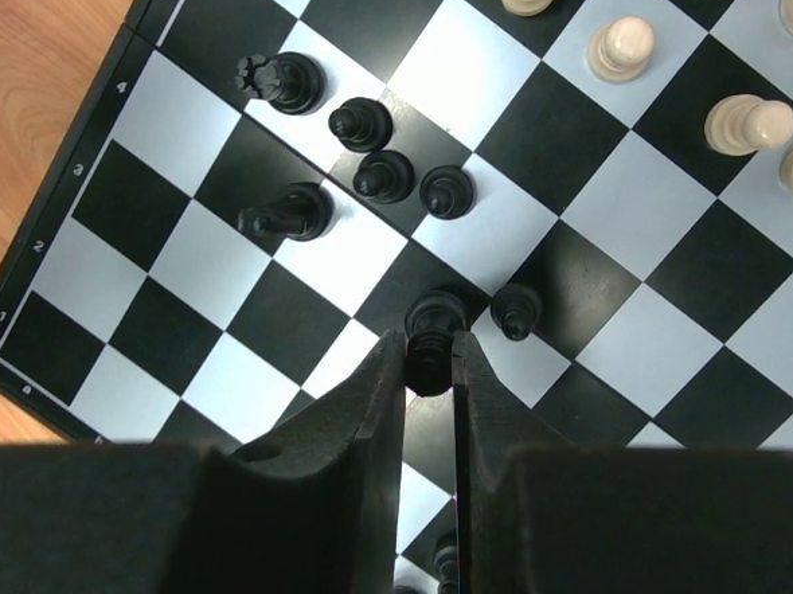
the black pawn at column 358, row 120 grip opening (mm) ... 15
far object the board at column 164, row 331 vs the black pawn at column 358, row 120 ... board
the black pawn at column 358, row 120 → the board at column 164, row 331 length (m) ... 0.10
